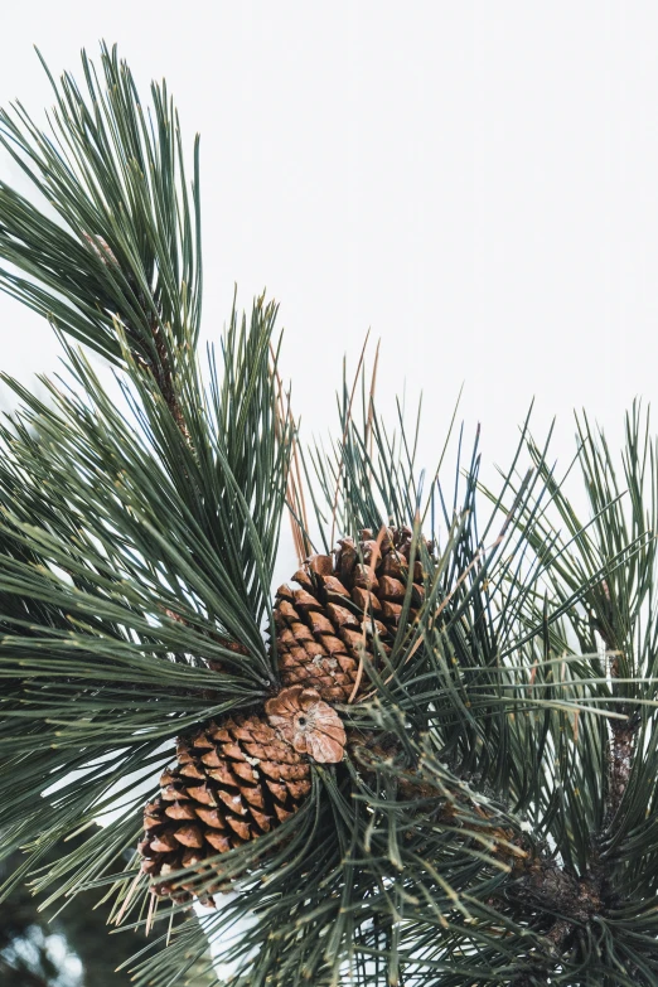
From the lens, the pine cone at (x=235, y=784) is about 40.2 cm away.
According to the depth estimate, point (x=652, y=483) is 49.6 cm from the camera.
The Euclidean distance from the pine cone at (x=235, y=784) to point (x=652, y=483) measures 20.8 cm.
